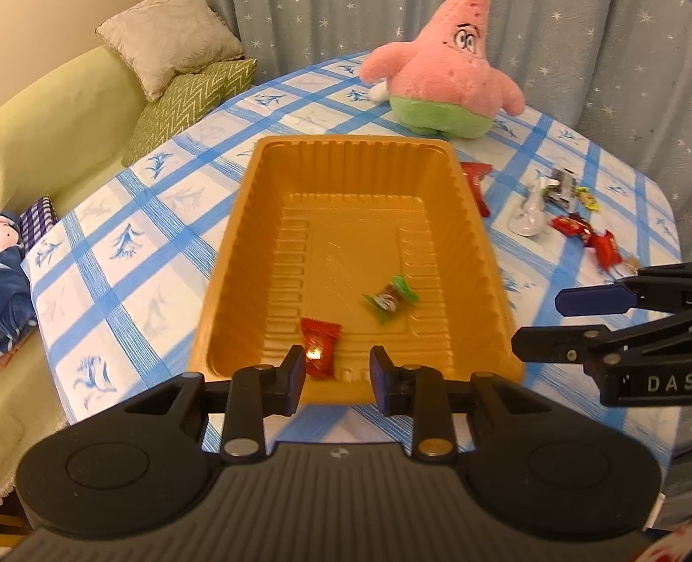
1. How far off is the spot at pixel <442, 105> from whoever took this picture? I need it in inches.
Roughly 14.6 inches
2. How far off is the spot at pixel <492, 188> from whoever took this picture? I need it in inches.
Roughly 14.9 inches
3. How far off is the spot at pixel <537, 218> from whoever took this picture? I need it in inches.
Roughly 13.0 inches
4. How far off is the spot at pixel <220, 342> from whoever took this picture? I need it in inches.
Roughly 8.2 inches
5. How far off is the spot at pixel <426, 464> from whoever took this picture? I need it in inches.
Roughly 2.2 inches
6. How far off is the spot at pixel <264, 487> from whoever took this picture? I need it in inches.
Roughly 1.9 inches
